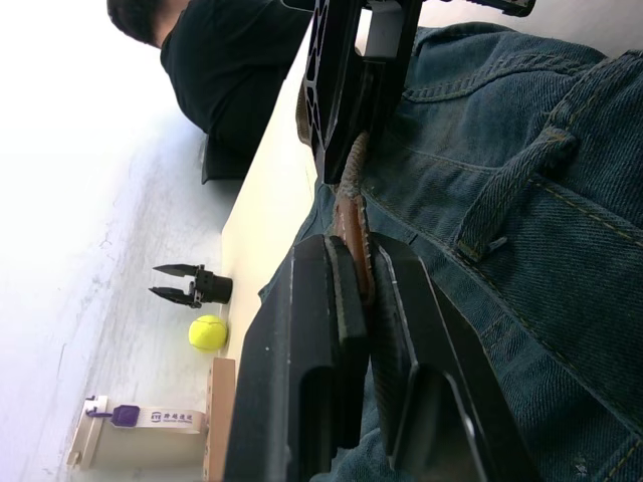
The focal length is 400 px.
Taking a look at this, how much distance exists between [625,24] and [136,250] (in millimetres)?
820

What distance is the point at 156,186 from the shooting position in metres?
0.941

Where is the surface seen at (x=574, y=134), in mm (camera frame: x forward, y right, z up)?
(121, 80, 33)

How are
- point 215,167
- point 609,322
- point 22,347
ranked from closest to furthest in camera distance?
point 609,322
point 22,347
point 215,167

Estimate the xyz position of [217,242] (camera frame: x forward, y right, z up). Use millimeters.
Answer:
(894, -226, -8)

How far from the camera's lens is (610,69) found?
115 millimetres

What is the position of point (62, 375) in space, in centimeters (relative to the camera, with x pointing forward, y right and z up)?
(60.1, -39.1, -21.0)

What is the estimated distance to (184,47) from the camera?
0.908m

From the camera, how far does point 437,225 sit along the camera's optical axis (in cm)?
17.4

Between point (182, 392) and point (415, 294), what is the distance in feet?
2.209

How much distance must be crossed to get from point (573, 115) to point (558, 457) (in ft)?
0.368

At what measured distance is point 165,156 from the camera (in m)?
1.019

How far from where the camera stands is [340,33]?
6.13 inches

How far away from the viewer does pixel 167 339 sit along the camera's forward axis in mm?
700

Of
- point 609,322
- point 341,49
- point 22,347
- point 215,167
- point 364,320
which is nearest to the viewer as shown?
point 364,320

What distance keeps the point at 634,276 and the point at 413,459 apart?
0.075 metres

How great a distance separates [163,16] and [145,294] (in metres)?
0.712

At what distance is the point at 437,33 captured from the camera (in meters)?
0.244

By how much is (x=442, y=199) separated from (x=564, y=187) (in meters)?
0.064

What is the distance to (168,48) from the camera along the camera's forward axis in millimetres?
966

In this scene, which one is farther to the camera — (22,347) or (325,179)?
(22,347)

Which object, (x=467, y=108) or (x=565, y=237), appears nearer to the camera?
(x=565, y=237)
